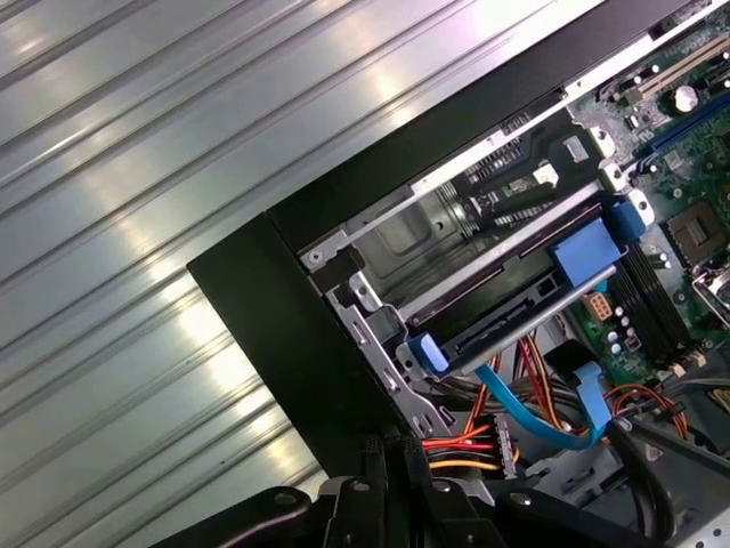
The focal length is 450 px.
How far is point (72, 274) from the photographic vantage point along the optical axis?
32.9 cm

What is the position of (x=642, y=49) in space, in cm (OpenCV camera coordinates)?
(11.8, -9.8, 19.0)

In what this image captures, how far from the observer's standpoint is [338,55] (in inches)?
13.62

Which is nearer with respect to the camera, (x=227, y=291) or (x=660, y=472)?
(x=227, y=291)

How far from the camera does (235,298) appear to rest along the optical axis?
0.552 ft

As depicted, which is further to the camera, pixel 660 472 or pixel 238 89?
pixel 238 89

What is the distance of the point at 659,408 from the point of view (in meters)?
0.326

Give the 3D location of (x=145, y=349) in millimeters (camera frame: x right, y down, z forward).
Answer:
(-164, 52, 334)

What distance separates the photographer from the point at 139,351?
13.15 inches

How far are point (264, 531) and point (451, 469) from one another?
0.094m

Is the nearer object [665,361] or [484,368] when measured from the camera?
[484,368]

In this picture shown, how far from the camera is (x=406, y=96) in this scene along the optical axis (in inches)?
13.84

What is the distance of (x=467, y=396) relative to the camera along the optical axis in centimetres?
28.5

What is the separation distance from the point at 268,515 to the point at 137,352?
0.923 feet

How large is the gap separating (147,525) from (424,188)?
329 millimetres

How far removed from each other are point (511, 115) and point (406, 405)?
0.406 ft

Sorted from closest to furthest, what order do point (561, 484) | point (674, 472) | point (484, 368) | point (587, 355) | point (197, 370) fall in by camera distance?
point (587, 355) < point (484, 368) < point (674, 472) < point (561, 484) < point (197, 370)

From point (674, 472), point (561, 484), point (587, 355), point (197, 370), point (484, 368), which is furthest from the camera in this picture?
point (197, 370)

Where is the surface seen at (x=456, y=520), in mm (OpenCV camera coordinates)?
(19, 50, 93)

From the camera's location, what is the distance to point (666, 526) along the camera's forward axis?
0.240 meters

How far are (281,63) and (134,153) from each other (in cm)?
12.9

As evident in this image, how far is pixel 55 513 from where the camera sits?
0.329 m

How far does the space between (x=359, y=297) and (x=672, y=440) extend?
25.3cm
